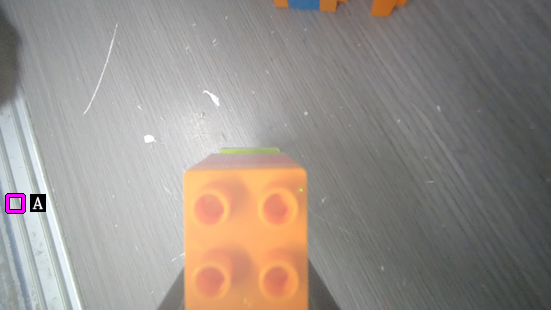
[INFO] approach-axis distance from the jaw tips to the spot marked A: 10.1 centimetres
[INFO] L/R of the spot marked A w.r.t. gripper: left
